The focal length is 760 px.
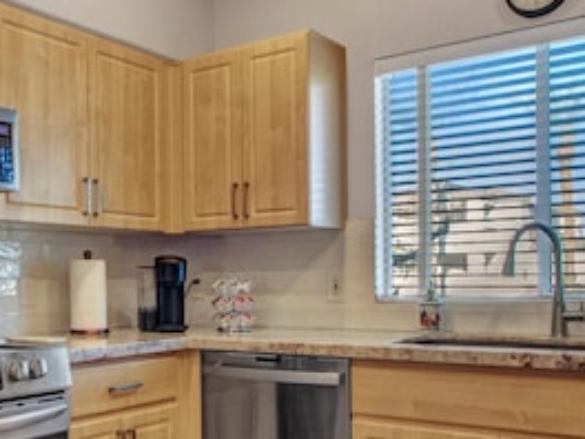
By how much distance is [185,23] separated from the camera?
367 centimetres

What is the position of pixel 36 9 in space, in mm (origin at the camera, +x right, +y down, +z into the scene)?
(-983, -800, 2856)

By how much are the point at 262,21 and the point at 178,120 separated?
0.69m

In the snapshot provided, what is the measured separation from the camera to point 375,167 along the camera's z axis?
3.39 meters

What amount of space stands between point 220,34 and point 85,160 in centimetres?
123

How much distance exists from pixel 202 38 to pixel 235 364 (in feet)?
5.68

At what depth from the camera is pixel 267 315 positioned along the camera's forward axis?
138 inches

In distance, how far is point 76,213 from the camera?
114 inches

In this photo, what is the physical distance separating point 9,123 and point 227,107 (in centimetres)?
108

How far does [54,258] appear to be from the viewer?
10.4ft

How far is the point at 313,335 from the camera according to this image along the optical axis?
3.01 metres

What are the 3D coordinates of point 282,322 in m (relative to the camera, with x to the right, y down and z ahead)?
(-0.06, 0.47, 3.47)

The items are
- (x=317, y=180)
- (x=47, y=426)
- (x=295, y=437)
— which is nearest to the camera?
(x=47, y=426)

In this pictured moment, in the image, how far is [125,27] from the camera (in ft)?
10.8

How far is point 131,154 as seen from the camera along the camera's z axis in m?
3.19

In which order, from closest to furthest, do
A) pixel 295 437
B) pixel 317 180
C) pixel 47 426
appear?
1. pixel 47 426
2. pixel 295 437
3. pixel 317 180

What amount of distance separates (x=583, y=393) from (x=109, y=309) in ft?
6.66

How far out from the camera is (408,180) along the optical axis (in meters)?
3.35

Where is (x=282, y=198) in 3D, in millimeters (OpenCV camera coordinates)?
(-53, -82, 3158)

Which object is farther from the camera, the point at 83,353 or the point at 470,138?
the point at 470,138

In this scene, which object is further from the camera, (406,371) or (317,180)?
(317,180)

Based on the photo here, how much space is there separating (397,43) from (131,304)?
5.44 ft

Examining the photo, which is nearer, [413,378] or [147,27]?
[413,378]
